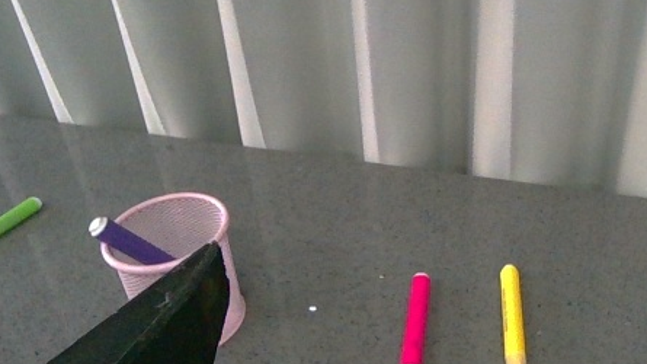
- Distance from the jaw tips to the pink cup @ (179, 222) along the approach axis in centimeters?
- 30.4 cm.
- I'm aiming for the pink cup @ (179, 222): left or right from here?
- Left.
- Which way and how far, horizontally and vertically, to line the fingers up with the pink pen @ (415, 329) in centimeters?
- 0.3 cm to the left and 29.0 cm down.
- depth from camera for the pink pen @ (415, 329)
Use centimeters.
- 45.3 cm.
